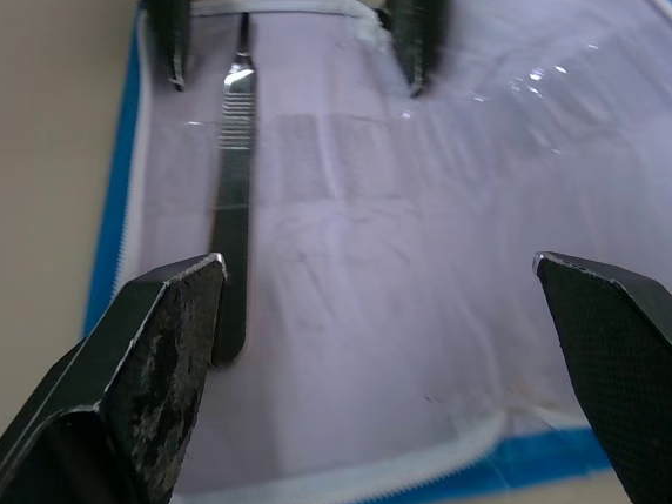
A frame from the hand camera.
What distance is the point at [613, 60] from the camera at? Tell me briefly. The camera is 157 millimeters from the point at [613, 60].
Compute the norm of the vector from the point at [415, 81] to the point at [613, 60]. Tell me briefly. I'd say 74 millimeters.
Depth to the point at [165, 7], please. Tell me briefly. Roughly 136 millimeters from the viewpoint.
